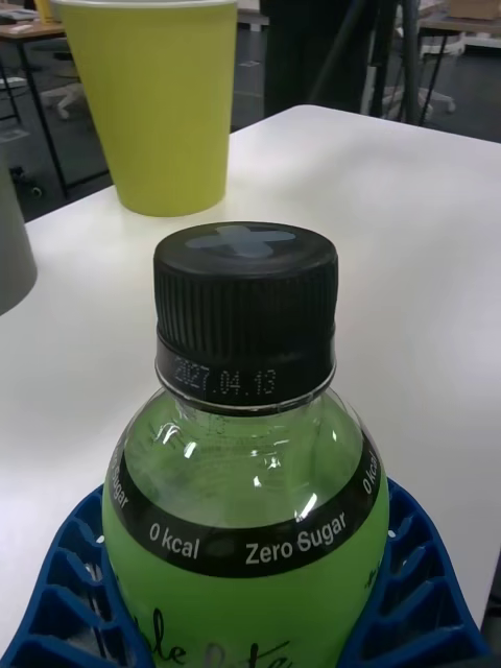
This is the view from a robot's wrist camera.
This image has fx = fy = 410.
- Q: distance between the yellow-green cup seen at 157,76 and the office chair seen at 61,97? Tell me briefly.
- Just about 3.455 meters.
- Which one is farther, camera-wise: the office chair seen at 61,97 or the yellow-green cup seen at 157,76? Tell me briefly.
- Farther: the office chair
